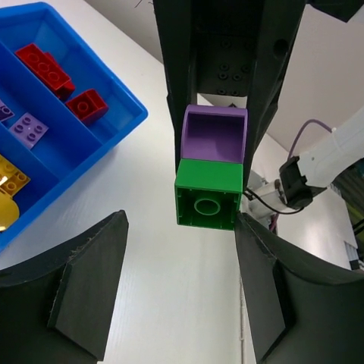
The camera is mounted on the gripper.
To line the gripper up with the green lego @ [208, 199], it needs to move 14 millimetres to the right.
